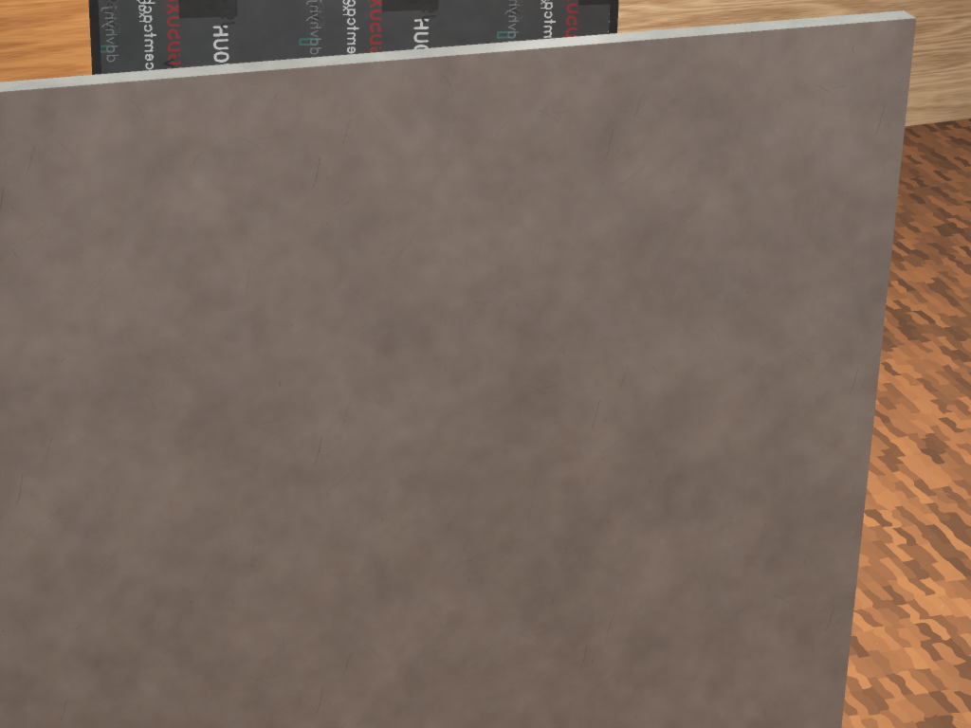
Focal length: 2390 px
Measured in 3D, the distance from point 86,65 to point 436,18 is 7.0 feet.
The camera depth at point 436,18 is 7.8 feet.
From the lens, point 64,60 is about 14.3 feet away.
The z-distance from the camera to point 517,491 is 6.1 feet.
The real-world distance between point 260,8 and point 78,65 is approximately 6.9 feet.
Of point 463,24 and point 78,65, the more distant from the viewpoint is point 78,65.
The camera is separated from point 260,8 by 7.7 feet.
